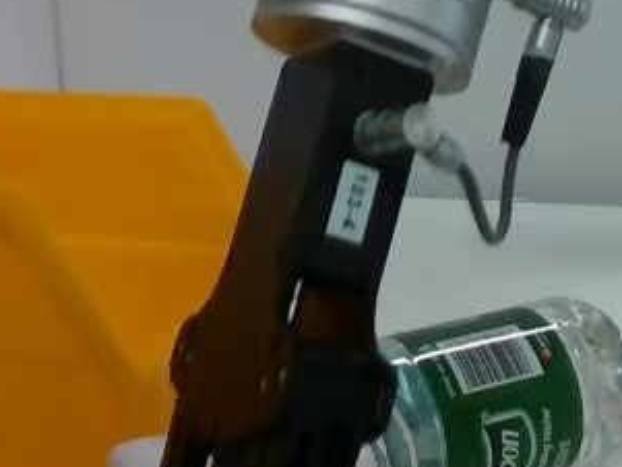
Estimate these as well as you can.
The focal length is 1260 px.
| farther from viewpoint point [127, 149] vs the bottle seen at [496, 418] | point [127, 149] |
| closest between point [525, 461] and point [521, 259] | point [525, 461] |
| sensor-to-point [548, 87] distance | 79.0 cm |
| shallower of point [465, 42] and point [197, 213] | point [465, 42] |
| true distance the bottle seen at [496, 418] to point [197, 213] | 17.7 cm |
